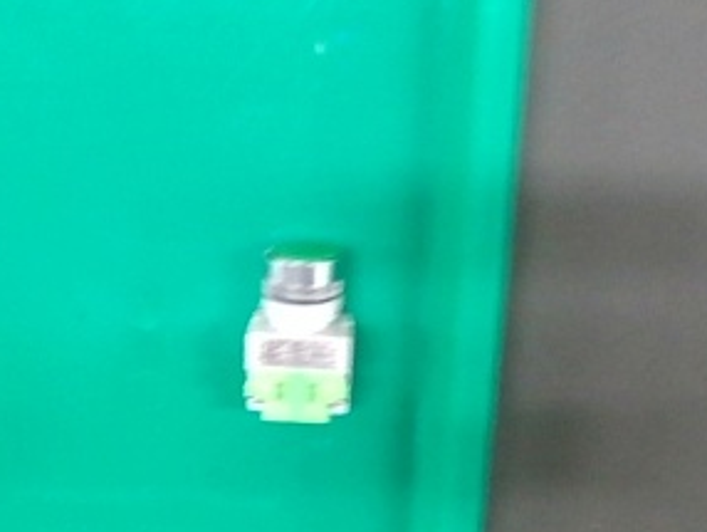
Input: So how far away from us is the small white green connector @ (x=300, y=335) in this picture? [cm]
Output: 34.3 cm
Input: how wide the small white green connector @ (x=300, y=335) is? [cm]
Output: 3.8 cm
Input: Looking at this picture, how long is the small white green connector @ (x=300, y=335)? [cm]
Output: 6.4 cm
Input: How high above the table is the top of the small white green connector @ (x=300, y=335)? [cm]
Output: 3.0 cm
